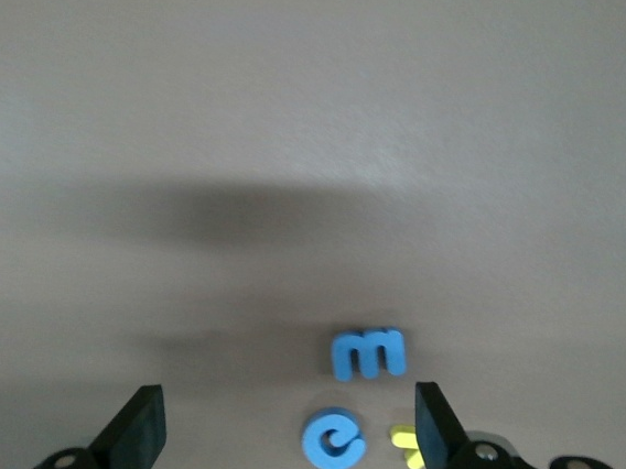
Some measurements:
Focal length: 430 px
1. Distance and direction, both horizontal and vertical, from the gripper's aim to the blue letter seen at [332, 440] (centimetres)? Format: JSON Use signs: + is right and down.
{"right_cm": 1.8, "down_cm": 5.5}
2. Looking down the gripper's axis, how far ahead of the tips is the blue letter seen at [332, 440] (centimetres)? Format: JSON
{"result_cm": 5.3}
